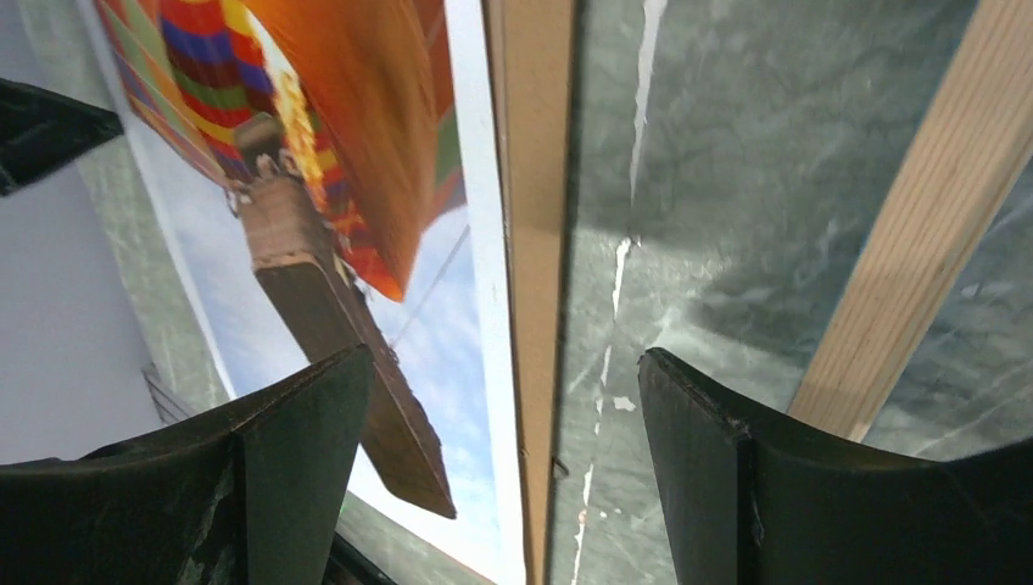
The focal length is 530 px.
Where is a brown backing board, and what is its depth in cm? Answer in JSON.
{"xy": [970, 151], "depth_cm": 9.3}
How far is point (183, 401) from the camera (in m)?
0.541
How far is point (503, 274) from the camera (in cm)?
19.4
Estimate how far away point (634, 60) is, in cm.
14.1
